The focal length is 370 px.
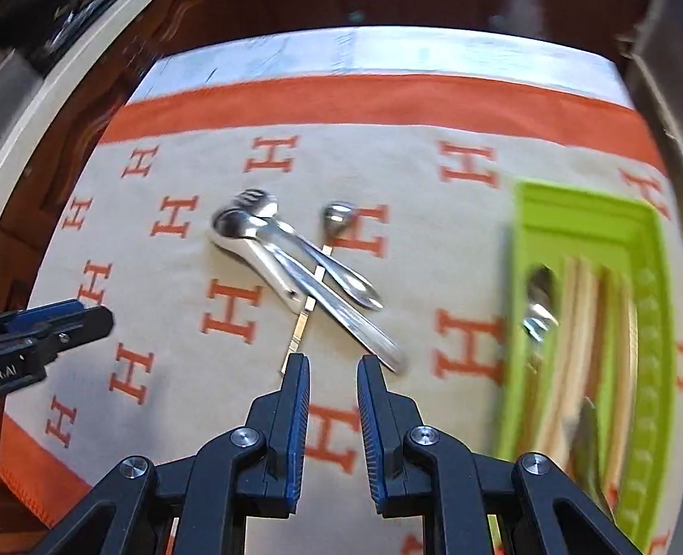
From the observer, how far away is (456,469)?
0.067m

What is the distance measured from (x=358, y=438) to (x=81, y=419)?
0.242 m

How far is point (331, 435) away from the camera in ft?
0.699

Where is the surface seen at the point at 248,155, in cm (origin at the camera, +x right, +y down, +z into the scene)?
(-8.2, -10.9, 30.7)

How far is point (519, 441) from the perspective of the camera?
7.28 inches

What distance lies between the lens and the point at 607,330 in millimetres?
198

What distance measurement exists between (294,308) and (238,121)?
0.206 m

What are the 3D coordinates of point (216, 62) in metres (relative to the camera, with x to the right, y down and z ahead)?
(-0.157, -0.273, 0.388)

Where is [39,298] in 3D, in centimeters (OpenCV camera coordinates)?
(-33.6, 2.4, 30.5)

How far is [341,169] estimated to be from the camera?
28.2 centimetres

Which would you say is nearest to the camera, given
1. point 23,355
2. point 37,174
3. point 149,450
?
point 23,355

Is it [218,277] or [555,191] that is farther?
[218,277]

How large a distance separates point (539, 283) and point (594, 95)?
0.798 ft

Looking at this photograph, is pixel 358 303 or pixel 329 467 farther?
pixel 358 303

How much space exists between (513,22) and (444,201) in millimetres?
756

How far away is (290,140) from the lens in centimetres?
30.4

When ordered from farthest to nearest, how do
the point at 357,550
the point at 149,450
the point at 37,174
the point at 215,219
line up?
the point at 37,174
the point at 215,219
the point at 149,450
the point at 357,550

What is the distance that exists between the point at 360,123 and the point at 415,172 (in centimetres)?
7.2

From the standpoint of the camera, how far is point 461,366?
0.214m

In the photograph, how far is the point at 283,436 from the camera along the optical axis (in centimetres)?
8.0

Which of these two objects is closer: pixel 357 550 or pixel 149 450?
pixel 357 550

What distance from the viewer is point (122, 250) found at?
0.299m

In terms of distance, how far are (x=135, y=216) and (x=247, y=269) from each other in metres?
0.147
